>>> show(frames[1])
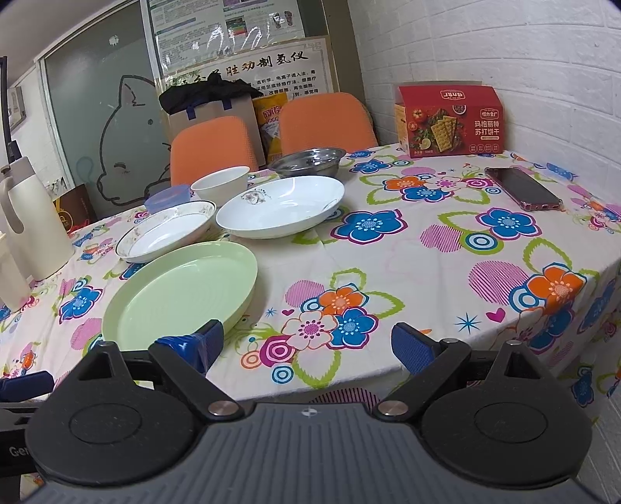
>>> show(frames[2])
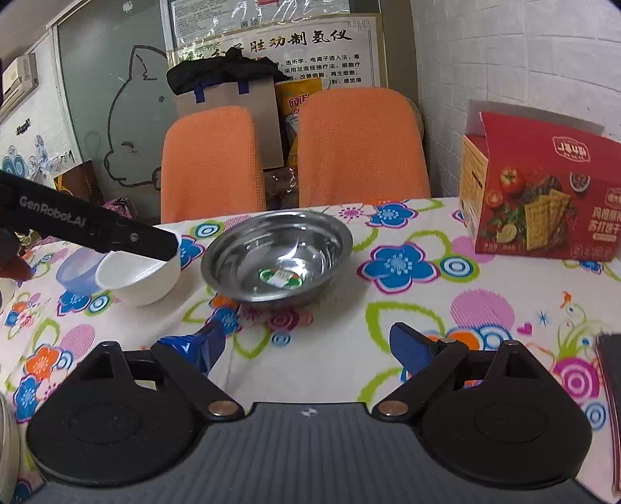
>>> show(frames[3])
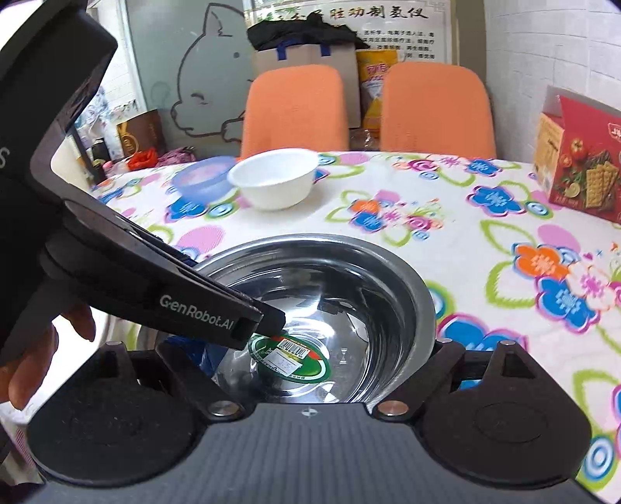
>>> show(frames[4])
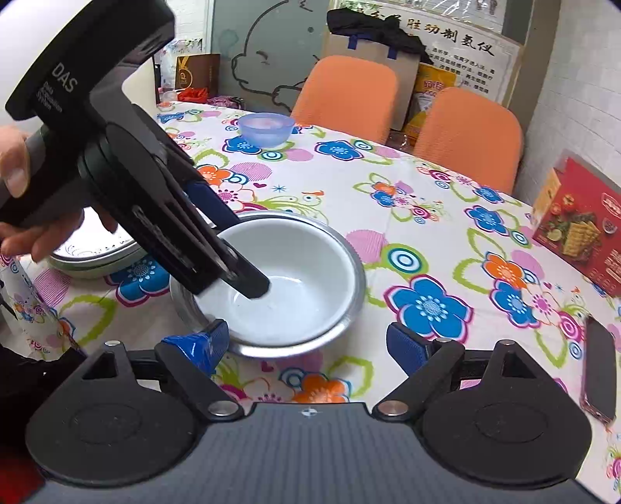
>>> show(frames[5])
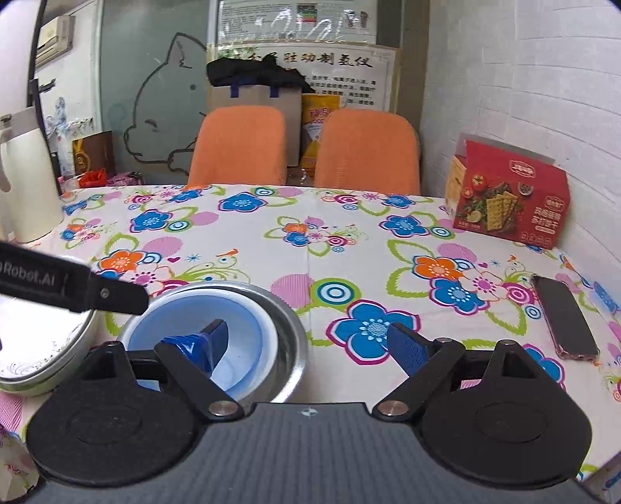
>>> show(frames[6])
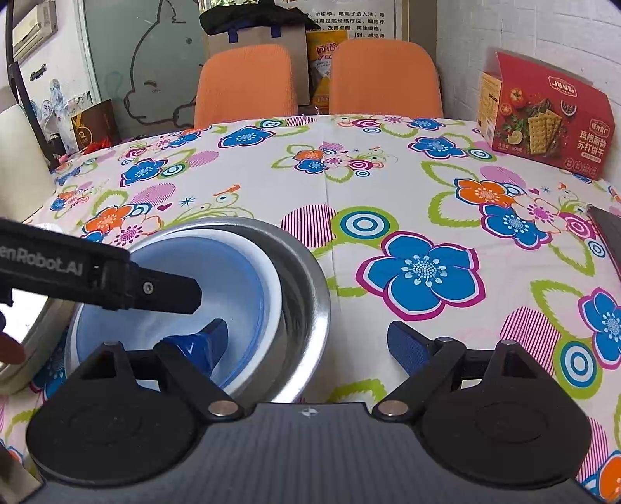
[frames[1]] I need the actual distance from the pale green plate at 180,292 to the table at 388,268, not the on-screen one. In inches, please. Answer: 8.7 in.
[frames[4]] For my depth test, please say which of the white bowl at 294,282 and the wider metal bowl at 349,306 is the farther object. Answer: The white bowl.
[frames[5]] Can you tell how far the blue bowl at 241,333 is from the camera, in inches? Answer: 8.6 in.
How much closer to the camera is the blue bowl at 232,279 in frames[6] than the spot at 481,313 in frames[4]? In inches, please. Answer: 4.6 in.
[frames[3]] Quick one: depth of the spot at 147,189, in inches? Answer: 19.2 in.
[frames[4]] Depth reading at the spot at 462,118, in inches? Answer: 31.5 in.
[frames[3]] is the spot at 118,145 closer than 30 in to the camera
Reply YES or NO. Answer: NO.
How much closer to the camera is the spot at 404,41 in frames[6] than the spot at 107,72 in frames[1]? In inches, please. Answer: 15.5 in.
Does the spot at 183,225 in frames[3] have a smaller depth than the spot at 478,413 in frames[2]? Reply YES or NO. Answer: NO.
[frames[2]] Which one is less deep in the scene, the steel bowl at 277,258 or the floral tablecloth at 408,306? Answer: The floral tablecloth.
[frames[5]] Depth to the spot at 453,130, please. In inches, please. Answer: 36.2 in.
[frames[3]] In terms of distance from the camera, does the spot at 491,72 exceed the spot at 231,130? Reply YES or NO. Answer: NO.
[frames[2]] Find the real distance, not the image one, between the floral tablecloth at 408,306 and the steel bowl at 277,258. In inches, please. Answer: 5.7 in.
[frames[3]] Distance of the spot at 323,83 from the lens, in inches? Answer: 30.6 in.
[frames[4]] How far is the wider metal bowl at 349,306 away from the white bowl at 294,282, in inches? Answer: 2.9 in.
